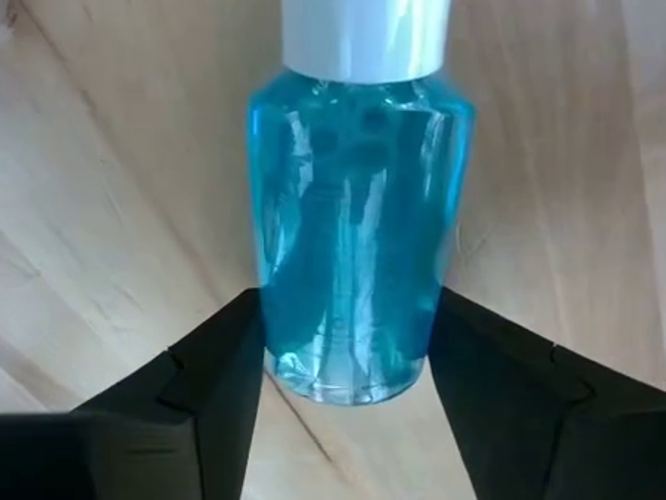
Is the fingertip distance to the blue bottle seen at (361,121) shorter than 2 centimetres? Format: JSON
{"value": false}
How far is the white cap seen at (364,15) from the end effector fingertips? Use cm. Format: JSON
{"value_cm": 6.5}
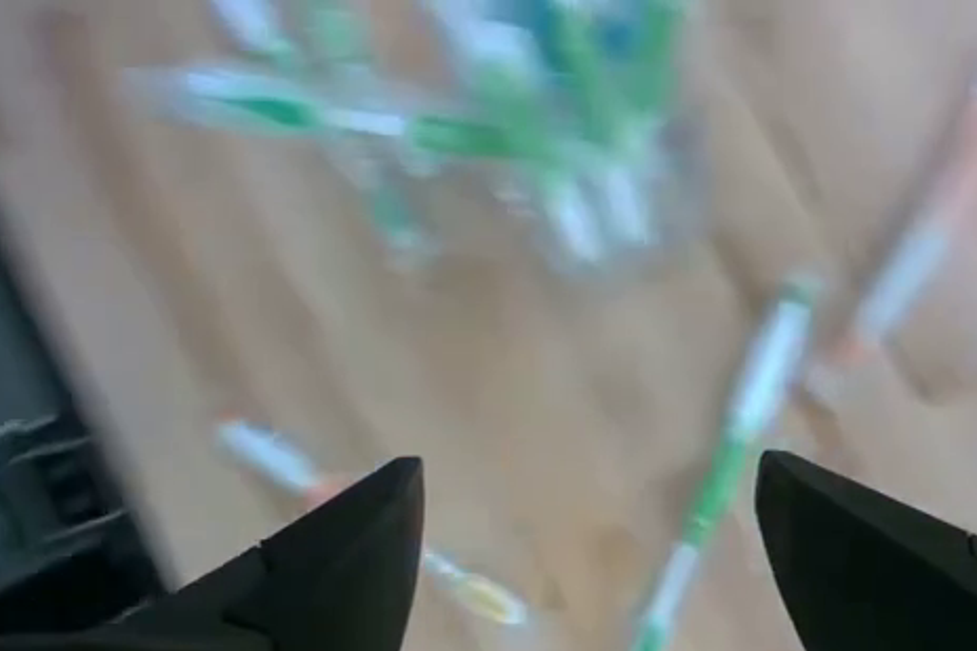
Is the fingertip distance to the green-bristled toothbrush seen at (769,369) shorter than 30 centimetres? Format: JSON
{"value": true}
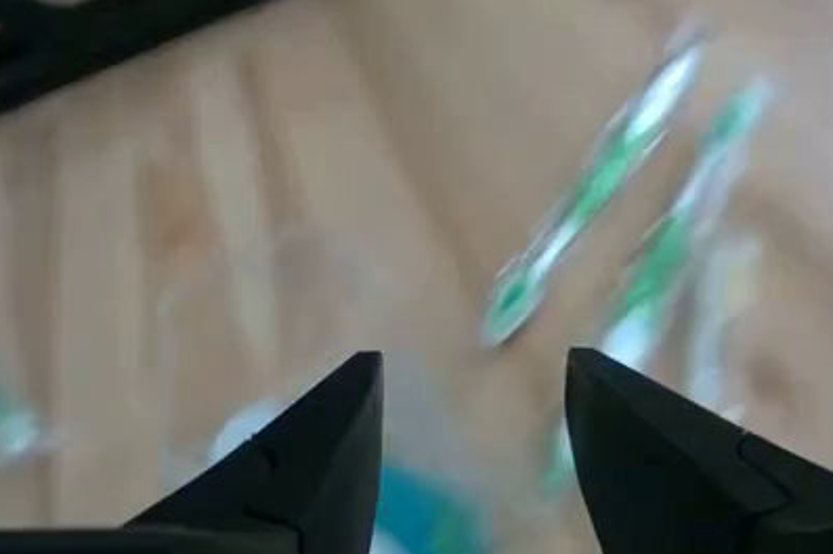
Is the fingertip distance to the green toothbrush seen at (632,135) shorter than 28 centimetres? Format: JSON
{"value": true}
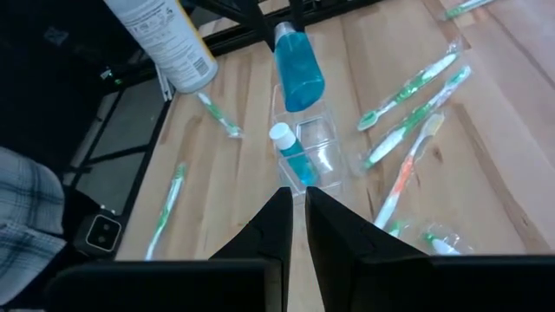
Is the fingertip distance to the white cap seen at (282,135) shorter than 40 centimetres? Format: JSON
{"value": true}
